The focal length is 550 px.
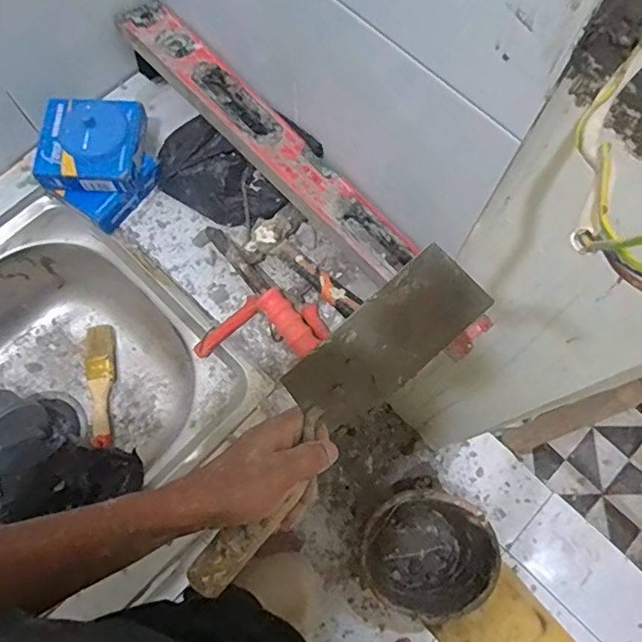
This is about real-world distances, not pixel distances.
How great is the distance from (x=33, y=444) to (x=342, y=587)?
3.015ft

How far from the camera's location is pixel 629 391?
44.44 inches

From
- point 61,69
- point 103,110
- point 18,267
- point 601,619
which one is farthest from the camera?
point 601,619

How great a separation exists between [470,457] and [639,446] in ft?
1.56

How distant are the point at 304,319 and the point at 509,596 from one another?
3.643 feet

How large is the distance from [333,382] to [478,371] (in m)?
0.46

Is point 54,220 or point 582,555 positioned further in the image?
point 582,555

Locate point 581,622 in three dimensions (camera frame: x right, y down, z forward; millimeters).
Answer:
(628, 725, 1322)

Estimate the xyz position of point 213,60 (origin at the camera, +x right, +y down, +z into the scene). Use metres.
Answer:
(-0.133, -0.324, 0.684)

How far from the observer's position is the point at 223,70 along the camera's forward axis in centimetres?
67.9

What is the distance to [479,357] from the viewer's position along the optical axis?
810mm

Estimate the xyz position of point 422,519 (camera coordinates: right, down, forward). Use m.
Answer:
(0.253, 0.496, 1.374)

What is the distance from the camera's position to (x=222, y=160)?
0.67 m

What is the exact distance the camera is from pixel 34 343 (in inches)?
30.35

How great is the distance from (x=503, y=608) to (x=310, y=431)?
1.17 meters

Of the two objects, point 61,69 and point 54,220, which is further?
point 61,69

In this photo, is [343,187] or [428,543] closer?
[343,187]

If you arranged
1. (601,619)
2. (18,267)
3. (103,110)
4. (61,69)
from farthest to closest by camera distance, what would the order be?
(601,619), (61,69), (18,267), (103,110)

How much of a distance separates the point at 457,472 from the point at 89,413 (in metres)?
0.99

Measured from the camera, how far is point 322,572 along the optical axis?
1.35m

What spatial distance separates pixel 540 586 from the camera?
1356 mm

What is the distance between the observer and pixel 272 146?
0.66 m

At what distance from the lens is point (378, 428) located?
146.7 centimetres
